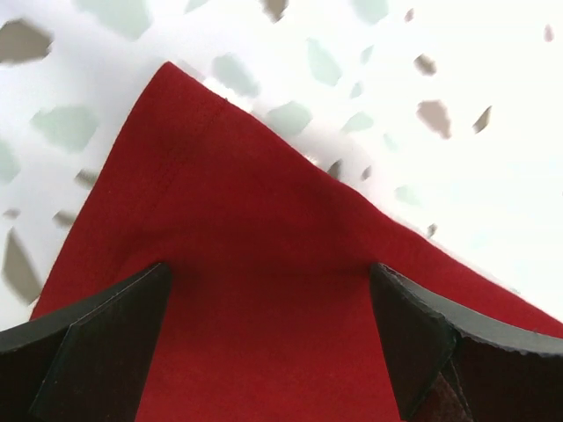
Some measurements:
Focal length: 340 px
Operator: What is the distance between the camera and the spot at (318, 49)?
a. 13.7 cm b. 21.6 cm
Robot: a
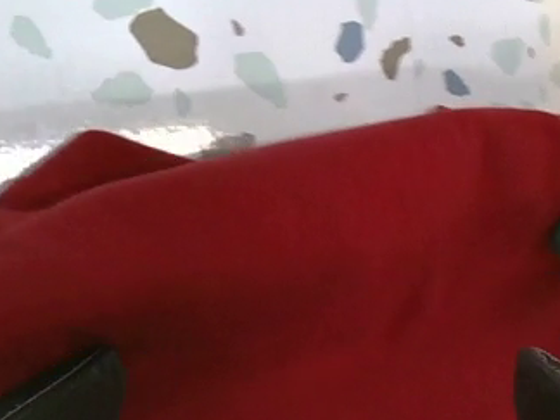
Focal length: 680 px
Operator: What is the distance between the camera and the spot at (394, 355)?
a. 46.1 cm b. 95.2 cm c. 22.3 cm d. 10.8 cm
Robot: c
